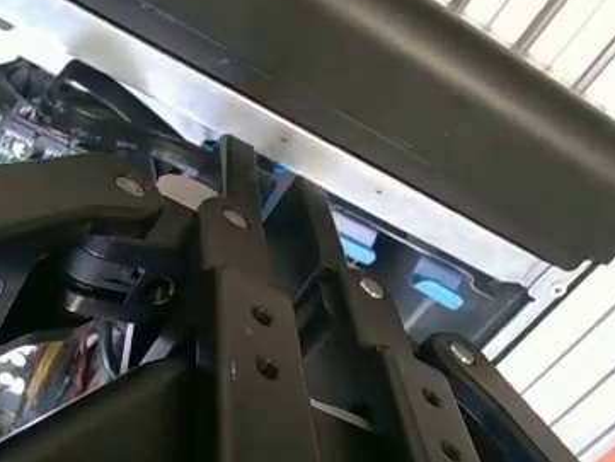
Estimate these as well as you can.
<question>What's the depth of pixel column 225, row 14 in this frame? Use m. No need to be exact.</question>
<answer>0.14 metres, roughly.</answer>
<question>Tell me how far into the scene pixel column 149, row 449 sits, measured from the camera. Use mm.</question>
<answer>The camera is 73 millimetres from pixel column 149, row 449.</answer>
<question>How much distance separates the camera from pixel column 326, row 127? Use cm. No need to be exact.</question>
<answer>Looks like 16 centimetres.</answer>
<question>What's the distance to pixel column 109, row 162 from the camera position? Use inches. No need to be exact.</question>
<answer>Somewhere near 5 inches.</answer>
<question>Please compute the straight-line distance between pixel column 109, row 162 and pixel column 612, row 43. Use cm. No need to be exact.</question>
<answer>30 centimetres</answer>
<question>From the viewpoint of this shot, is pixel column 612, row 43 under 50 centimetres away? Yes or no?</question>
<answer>Yes.</answer>
